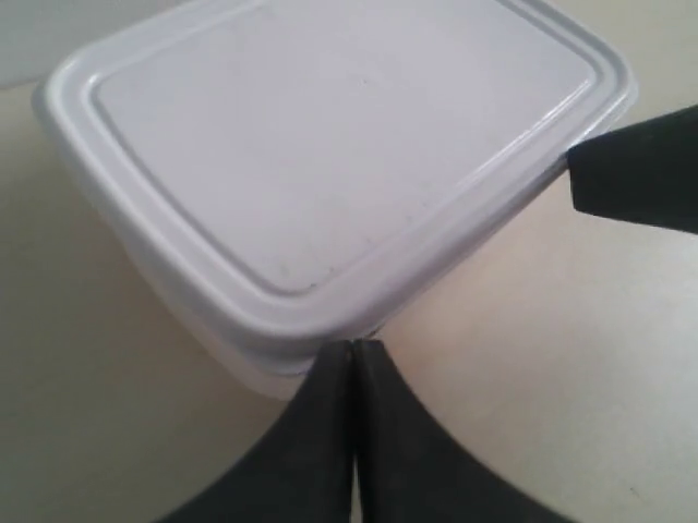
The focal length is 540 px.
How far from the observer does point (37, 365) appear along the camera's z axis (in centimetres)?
17.6

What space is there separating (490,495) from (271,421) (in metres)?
0.123

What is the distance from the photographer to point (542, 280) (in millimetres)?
218

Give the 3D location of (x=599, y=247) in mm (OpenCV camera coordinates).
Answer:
(108, 4, 231)

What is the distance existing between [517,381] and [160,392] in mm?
122

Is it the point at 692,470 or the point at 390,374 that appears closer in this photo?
the point at 390,374

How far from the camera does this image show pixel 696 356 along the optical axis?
0.207 metres

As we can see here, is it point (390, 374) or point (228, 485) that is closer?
point (228, 485)

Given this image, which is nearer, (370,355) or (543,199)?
(370,355)

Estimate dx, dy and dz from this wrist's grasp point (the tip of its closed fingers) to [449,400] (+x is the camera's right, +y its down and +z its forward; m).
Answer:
(0.034, 0.024, 0.066)

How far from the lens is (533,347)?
7.91 inches

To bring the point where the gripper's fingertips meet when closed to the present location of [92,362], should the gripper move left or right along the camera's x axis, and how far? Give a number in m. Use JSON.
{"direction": "left", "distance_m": 0.086}

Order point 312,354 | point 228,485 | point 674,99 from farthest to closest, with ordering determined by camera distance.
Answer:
point 674,99 > point 312,354 > point 228,485

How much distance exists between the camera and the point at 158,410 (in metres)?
0.173

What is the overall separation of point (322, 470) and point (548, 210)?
0.198m

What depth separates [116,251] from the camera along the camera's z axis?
0.202 metres

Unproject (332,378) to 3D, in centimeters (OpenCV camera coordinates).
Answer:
(-0.3, 2.5, 9.6)

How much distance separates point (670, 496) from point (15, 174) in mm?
265

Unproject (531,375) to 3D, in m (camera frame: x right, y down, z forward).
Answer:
(0.067, 0.050, 0.195)

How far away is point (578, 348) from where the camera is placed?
0.203m

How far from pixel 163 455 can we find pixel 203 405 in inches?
0.72

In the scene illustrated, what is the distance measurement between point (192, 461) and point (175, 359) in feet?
0.112

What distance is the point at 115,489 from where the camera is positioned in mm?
159

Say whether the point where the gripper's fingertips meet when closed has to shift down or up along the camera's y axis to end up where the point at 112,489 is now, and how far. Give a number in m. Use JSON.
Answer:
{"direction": "down", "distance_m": 0.042}

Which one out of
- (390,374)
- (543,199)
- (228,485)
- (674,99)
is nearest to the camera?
(228,485)

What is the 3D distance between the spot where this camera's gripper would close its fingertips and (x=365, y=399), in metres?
0.030

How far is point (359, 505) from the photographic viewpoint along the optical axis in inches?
6.43
